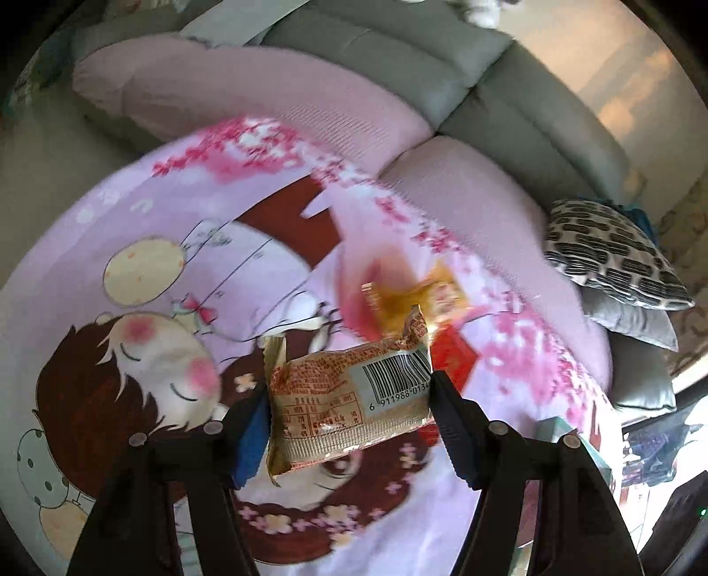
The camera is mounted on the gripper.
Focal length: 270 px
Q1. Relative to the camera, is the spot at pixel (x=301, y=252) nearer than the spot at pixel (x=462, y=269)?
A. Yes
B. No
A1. A

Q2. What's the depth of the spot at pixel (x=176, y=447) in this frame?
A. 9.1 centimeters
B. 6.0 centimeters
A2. B

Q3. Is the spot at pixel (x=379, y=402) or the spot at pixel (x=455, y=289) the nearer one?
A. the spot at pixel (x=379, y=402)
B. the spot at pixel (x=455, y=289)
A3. A

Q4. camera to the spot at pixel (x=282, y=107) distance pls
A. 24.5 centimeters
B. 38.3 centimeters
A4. B

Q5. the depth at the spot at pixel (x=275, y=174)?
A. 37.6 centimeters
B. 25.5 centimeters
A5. B

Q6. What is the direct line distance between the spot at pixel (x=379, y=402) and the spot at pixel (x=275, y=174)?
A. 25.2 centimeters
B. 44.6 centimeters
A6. A

